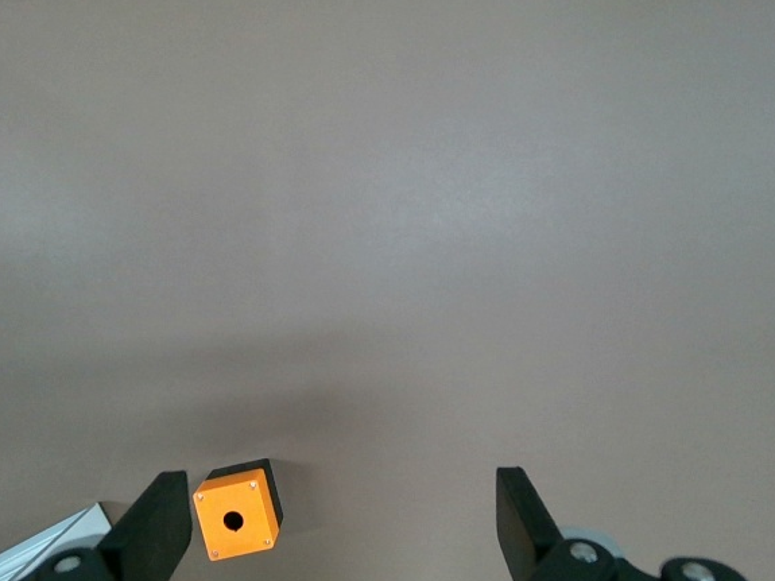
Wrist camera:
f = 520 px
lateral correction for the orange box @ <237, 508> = Left
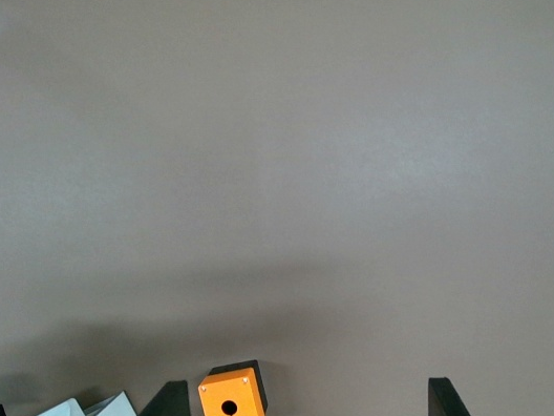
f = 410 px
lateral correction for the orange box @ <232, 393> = Left
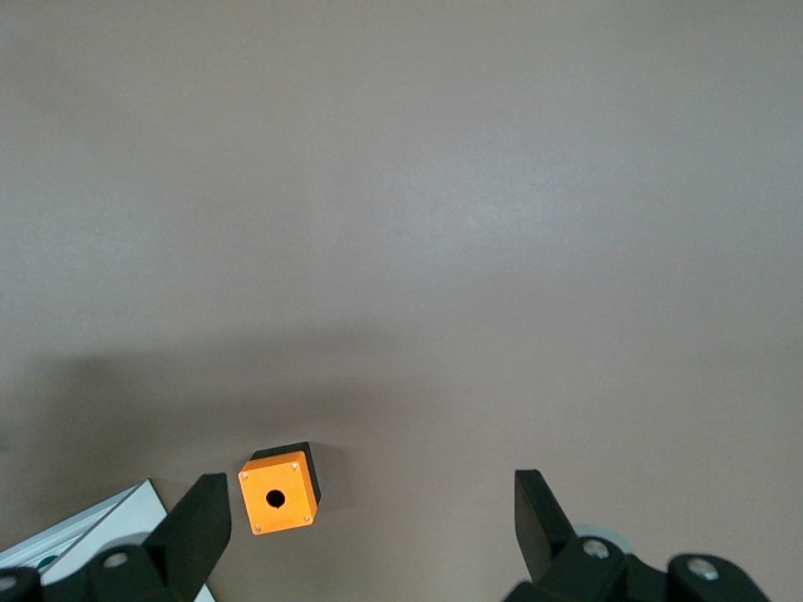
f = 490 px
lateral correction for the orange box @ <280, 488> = Left
